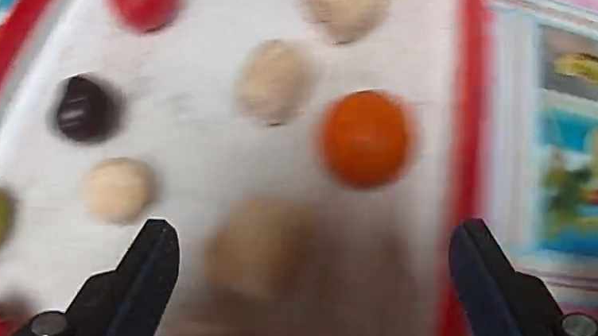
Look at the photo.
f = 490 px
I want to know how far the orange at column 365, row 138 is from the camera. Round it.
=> 17 cm
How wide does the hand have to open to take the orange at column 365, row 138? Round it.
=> 3 cm
